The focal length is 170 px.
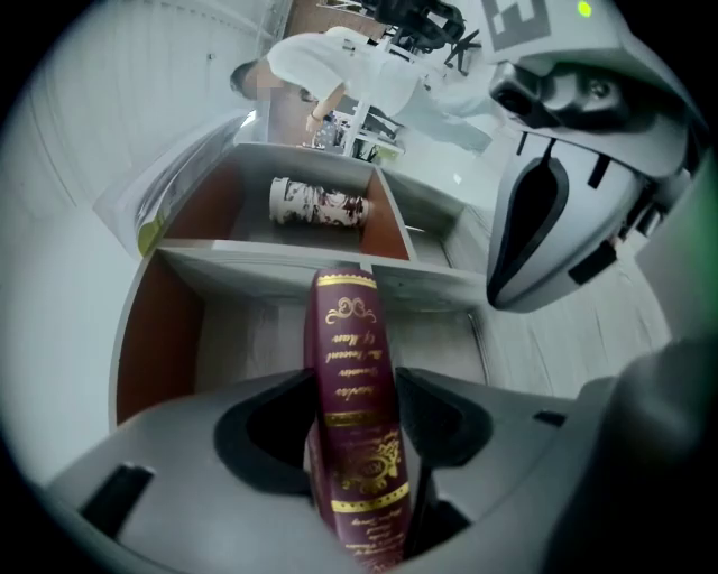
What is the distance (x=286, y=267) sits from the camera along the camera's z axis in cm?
15.6

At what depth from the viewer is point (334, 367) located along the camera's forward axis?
0.085m

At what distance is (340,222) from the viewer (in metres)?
0.322

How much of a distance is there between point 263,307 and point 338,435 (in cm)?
21.4

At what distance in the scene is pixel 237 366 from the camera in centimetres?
18.7

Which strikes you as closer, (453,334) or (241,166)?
(241,166)

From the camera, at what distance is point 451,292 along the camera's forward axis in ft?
0.844

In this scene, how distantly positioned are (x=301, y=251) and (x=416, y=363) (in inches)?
10.24

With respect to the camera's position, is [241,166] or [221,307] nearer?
[221,307]

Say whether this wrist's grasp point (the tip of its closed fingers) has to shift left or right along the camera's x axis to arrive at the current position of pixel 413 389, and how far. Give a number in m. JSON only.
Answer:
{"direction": "right", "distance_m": 0.019}

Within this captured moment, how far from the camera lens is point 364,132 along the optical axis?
183.1 centimetres

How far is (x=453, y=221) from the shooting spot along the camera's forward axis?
430 mm

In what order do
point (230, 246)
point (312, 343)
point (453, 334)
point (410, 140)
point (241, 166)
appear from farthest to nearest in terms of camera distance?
point (410, 140), point (453, 334), point (241, 166), point (230, 246), point (312, 343)

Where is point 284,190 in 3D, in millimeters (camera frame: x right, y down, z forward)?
(-126, -166, 257)

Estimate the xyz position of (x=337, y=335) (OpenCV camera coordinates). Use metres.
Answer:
(-0.012, 0.028, 0.094)

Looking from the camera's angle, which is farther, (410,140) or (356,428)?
(410,140)

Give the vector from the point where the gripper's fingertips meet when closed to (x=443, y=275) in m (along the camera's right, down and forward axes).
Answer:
(0.102, -0.067, 0.094)

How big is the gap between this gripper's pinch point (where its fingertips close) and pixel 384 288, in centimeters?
12.5

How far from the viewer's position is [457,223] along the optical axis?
1.376 ft

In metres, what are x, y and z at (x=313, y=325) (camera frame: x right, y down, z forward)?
(-0.027, 0.024, 0.099)

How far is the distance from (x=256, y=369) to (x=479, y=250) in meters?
0.497

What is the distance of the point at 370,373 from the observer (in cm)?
8.7

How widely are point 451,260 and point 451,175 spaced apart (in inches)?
48.13

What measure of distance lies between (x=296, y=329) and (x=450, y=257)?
43.1 centimetres

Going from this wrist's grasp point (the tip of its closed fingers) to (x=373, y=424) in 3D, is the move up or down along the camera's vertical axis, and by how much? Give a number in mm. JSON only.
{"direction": "down", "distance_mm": 19}

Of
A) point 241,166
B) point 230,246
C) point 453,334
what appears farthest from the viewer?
point 453,334

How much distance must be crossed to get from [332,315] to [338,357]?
0.078ft
